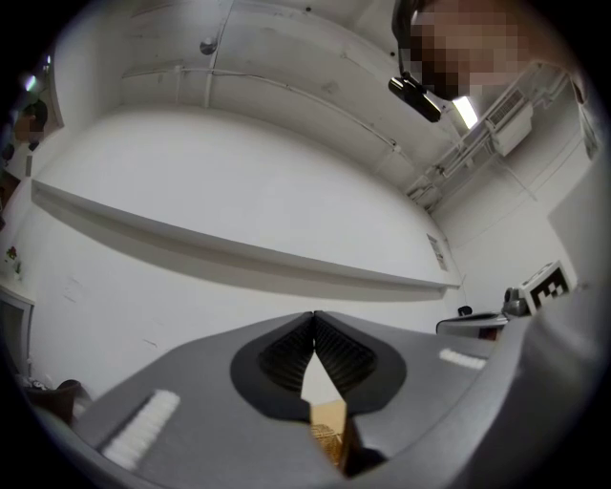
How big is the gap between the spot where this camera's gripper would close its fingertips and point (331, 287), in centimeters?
77.0

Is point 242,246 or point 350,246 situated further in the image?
point 350,246

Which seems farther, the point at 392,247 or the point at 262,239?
the point at 392,247

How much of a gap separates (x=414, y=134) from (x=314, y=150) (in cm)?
154.7

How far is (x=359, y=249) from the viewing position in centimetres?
86.0

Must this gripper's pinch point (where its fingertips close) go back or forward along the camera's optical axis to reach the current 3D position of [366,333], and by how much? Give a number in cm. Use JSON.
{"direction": "back", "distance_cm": 3.9}

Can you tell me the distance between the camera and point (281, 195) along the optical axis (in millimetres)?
812

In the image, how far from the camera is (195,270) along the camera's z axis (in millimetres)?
564

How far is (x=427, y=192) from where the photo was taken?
2038 mm

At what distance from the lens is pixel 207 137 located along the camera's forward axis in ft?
2.70

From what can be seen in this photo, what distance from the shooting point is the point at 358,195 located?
48.96 inches

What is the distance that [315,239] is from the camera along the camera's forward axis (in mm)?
751

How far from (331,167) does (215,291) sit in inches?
54.48

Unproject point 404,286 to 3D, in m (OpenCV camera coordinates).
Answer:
(0.900, 0.395, 1.162)

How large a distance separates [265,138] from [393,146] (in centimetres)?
144.7

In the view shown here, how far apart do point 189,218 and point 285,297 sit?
0.58m

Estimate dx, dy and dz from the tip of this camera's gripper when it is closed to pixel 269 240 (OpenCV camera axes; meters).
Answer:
(-0.177, -0.069, 0.521)

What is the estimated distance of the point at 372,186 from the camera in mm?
1549

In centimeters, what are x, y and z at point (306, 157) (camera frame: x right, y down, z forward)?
(-0.4, -80.5, 121.8)

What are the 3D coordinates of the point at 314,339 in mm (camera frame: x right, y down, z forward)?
(6, 78, 105)

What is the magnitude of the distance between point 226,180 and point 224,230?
1.097 ft

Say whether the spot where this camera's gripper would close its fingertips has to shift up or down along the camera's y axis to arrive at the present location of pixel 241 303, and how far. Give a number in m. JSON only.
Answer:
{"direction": "down", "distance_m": 0.218}

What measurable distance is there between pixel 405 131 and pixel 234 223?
2.38m

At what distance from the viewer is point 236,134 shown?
97.9 cm

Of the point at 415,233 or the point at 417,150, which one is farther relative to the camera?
the point at 417,150

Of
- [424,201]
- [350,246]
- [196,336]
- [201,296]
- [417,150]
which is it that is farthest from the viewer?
[424,201]

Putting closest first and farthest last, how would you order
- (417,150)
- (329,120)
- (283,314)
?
(283,314) → (329,120) → (417,150)
